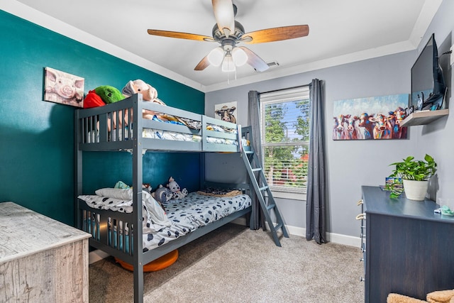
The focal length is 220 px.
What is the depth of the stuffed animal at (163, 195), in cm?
297.3
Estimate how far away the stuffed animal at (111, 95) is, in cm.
205.9
